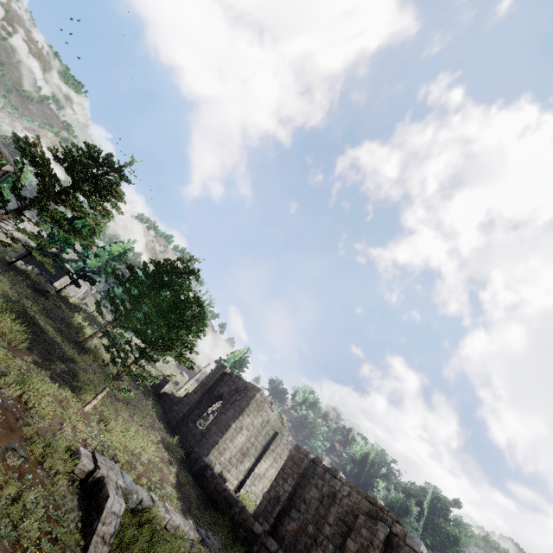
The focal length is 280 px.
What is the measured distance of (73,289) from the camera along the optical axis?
5366 centimetres

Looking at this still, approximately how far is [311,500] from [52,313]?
24.1m

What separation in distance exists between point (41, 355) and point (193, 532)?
36.8 ft

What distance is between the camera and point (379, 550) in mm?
11781

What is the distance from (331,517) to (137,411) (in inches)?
510

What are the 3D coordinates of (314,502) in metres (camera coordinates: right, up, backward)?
(1.99, -11.94, -14.62)

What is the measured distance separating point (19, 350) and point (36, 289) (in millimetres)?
17181

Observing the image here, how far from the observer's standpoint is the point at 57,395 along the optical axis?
12070mm

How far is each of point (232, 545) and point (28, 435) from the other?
11.0 metres

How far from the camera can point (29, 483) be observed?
7348 millimetres

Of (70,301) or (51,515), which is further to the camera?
(70,301)

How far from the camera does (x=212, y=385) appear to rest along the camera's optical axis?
23.8 metres

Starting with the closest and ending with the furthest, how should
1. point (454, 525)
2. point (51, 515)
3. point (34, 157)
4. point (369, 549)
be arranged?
point (51, 515) → point (369, 549) → point (34, 157) → point (454, 525)

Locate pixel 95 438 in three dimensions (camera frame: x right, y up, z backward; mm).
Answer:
(-7677, -6871, -11727)

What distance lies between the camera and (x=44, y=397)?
1023 centimetres

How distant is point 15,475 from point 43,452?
1.41 metres

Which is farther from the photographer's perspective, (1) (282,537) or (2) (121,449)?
(1) (282,537)

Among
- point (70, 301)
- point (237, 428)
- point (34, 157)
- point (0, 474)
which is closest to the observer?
point (0, 474)

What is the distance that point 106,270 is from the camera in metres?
36.6

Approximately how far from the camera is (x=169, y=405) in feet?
78.8

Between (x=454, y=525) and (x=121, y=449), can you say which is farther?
(x=454, y=525)

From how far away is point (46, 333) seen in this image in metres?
16.8

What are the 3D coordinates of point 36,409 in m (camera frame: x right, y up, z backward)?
(-8.46, -4.68, -9.76)
